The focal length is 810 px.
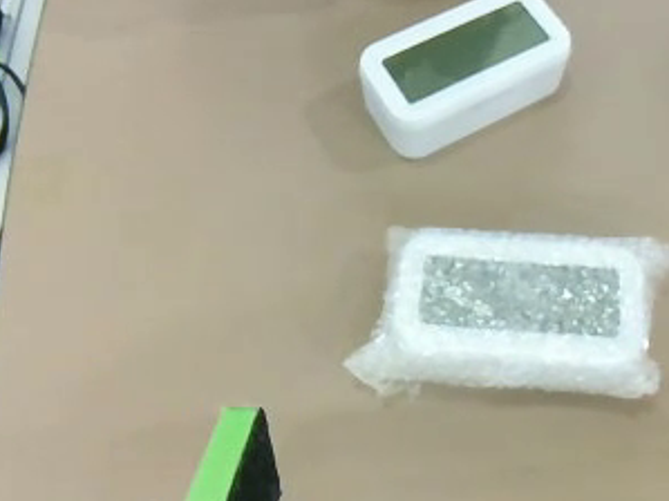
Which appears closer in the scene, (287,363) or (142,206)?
(287,363)

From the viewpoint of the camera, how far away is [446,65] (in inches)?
20.14

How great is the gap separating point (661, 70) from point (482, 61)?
144 millimetres

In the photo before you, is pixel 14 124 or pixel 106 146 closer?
pixel 106 146

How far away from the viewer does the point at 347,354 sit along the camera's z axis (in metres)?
0.487

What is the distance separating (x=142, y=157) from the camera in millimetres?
563

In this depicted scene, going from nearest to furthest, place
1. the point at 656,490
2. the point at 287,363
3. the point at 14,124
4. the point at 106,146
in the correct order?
the point at 656,490 → the point at 287,363 → the point at 106,146 → the point at 14,124

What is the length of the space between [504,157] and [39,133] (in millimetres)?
341

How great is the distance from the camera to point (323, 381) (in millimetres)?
482

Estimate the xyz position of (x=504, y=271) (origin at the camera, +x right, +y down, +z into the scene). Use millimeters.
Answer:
(92, 12, 440)

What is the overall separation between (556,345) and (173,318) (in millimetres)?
237

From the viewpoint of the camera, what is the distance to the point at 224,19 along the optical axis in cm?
60.8

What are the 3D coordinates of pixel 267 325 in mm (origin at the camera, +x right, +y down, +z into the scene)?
(-42, 46, 501)

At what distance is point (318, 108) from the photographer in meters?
0.563

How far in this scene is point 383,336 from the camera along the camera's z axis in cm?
43.6

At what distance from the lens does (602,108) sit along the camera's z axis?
0.538 metres

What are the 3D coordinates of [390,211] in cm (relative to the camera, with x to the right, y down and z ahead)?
(3.6, -2.5, 52.3)

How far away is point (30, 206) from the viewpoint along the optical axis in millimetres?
559

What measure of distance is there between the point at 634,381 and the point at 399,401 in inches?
5.36

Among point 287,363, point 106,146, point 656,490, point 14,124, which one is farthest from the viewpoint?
point 14,124

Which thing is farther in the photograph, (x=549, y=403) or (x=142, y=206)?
(x=142, y=206)

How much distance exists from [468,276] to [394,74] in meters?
0.150

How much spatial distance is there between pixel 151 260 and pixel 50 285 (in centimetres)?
7.4
